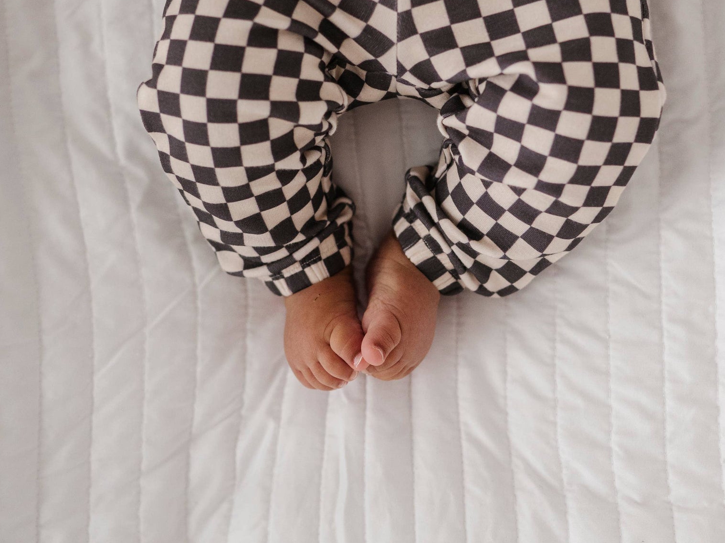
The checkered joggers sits 539 millimeters from the camera.
